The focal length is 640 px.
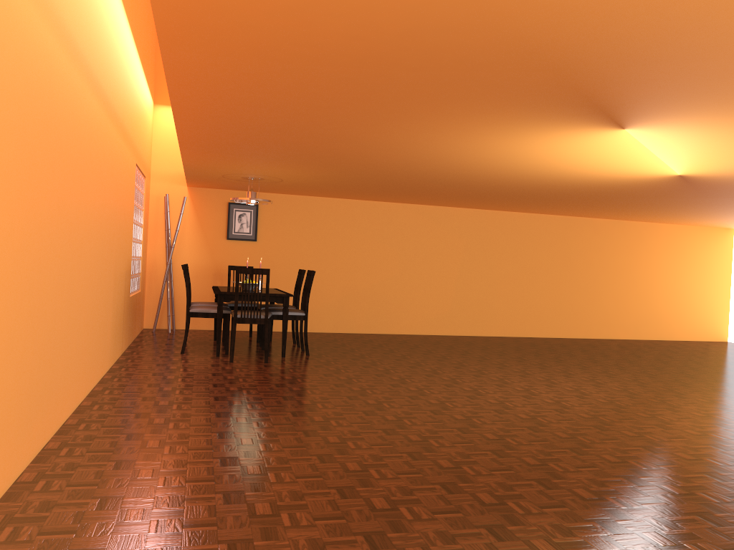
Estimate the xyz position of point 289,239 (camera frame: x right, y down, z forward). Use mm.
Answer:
(-971, -443, 7937)

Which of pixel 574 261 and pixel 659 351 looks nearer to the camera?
pixel 659 351

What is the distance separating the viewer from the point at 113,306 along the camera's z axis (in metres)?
4.81

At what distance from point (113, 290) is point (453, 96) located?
3.01 m

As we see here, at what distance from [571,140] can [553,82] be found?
1.24 meters

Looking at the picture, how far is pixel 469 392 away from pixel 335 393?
990 millimetres

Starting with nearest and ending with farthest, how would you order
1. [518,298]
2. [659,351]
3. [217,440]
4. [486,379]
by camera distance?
[217,440], [486,379], [659,351], [518,298]

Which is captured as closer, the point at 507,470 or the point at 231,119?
the point at 507,470

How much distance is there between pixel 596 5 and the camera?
79.0 inches

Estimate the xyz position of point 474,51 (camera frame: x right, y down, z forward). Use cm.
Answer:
(42, -87, 248)

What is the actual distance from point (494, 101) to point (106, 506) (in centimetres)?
247

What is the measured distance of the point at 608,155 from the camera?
4.43 m

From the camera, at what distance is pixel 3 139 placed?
79.7 inches

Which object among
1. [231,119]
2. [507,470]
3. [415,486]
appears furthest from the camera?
[231,119]

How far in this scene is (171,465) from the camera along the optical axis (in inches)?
103

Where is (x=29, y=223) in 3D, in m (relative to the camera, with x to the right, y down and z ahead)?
(-1.26, -0.19, 2.38)

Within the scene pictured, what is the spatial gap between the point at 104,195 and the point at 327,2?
2.59 meters

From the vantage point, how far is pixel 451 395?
437 cm

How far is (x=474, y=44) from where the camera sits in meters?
2.41

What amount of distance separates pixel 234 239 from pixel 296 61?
17.1ft

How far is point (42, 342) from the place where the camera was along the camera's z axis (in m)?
2.66

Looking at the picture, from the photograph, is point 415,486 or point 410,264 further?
point 410,264

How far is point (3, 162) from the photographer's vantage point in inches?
80.4
